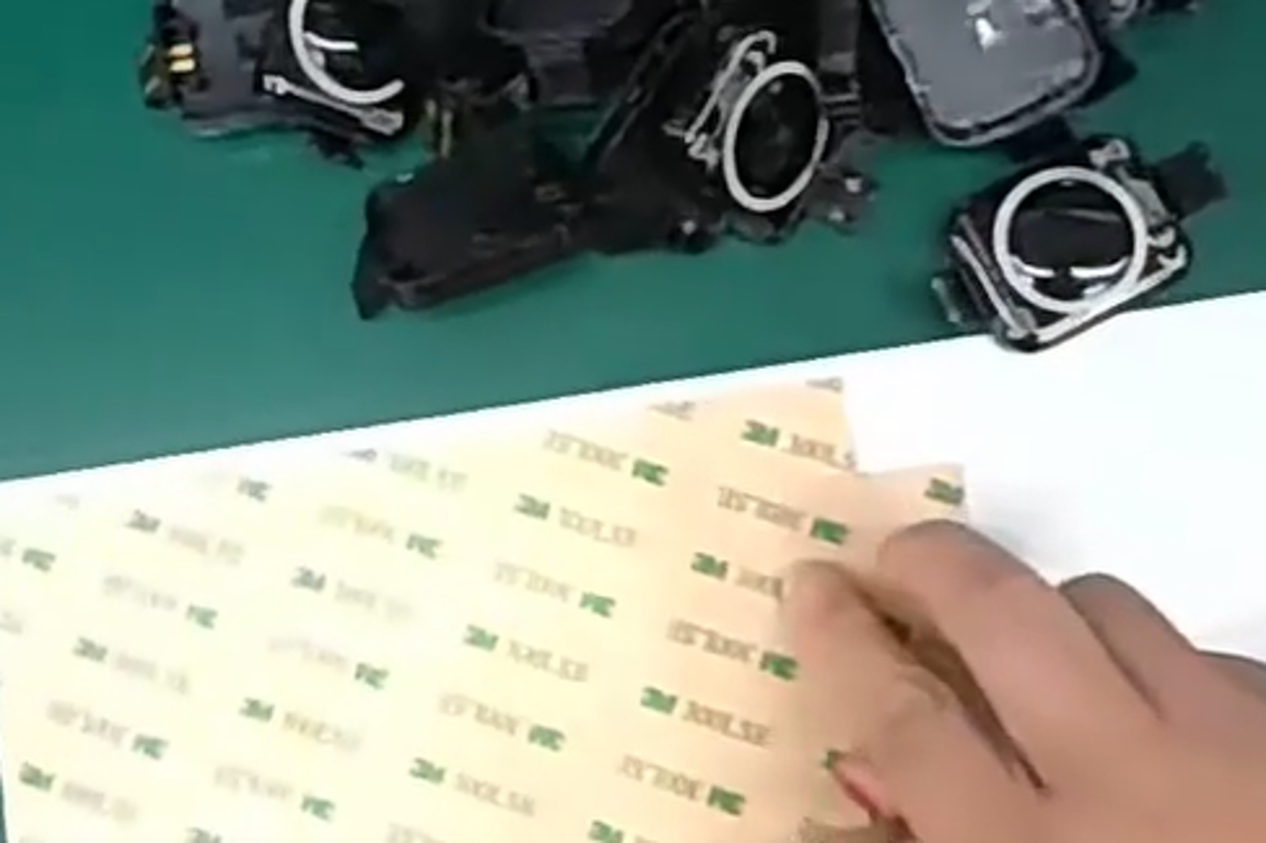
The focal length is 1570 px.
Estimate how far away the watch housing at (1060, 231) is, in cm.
30.3
